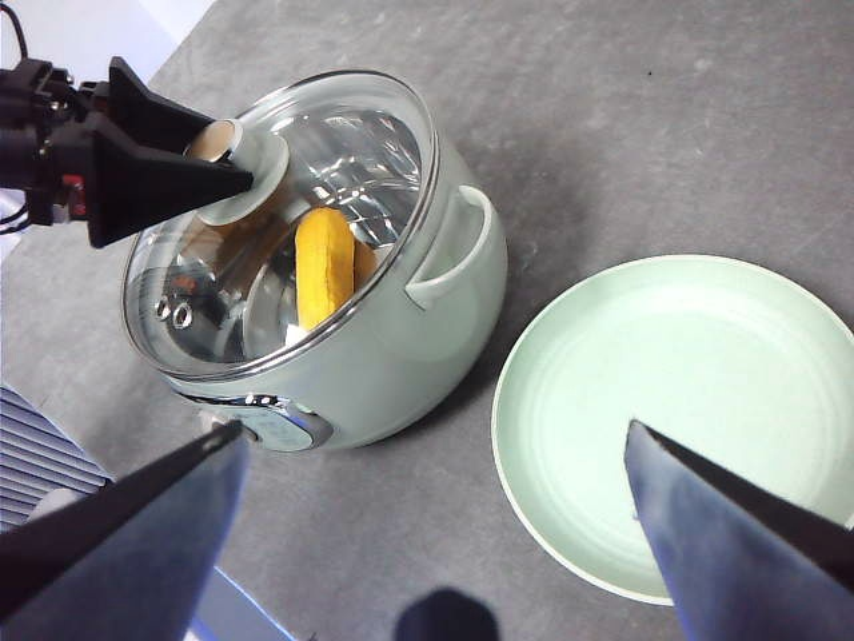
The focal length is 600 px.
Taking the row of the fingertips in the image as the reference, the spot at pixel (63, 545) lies below it.
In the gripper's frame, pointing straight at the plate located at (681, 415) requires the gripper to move down.
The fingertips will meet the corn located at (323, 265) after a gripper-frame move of 0.079 m left, 0.045 m down and 0.290 m forward.
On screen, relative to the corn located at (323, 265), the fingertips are lower.
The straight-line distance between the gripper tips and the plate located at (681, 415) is 0.256 m.
